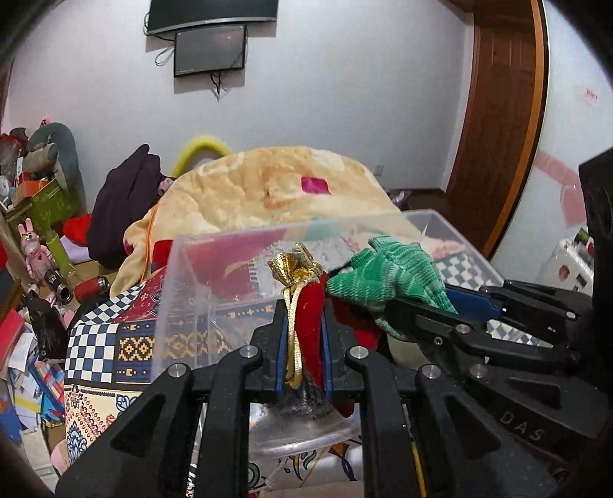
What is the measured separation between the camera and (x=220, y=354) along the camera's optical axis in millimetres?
172

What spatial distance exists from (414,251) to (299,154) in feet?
2.161

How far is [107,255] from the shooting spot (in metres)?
0.518

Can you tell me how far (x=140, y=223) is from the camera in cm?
51.1

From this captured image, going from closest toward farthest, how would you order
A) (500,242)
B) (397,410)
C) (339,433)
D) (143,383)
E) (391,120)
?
(397,410), (339,433), (143,383), (500,242), (391,120)

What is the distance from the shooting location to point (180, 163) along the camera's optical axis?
47.98 inches

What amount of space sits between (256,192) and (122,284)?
425 millimetres

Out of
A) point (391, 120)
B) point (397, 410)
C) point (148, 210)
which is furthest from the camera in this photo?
point (391, 120)

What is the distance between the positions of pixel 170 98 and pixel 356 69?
117.3 cm

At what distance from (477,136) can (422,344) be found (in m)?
2.257

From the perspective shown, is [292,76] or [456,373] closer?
[456,373]

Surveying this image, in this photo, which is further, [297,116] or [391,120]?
[391,120]

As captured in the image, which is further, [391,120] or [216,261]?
[391,120]

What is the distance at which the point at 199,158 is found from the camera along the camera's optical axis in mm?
1257

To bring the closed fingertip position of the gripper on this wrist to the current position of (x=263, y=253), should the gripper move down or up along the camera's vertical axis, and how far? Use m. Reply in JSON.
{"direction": "up", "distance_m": 0.030}

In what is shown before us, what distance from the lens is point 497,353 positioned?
0.204 feet

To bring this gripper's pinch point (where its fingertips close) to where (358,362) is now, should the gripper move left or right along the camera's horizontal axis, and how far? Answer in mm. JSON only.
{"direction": "right", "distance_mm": 17}

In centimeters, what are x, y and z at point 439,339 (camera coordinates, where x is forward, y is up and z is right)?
(9.0, -4.3, 6.1)

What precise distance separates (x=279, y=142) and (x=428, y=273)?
1461mm

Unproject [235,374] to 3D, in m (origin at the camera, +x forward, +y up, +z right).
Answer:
(0.066, -0.041, -0.023)

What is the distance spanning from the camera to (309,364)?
0.320ft

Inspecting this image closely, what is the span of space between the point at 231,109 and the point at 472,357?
4.836ft

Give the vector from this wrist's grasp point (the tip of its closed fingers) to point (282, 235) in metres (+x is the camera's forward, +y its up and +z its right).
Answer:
(0.068, 0.045, -0.020)

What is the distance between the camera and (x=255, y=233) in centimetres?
19.0

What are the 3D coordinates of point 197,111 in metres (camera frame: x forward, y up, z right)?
(1.089, 0.788, -0.637)

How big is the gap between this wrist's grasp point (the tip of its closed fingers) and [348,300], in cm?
2.5

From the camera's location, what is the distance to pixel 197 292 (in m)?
0.193
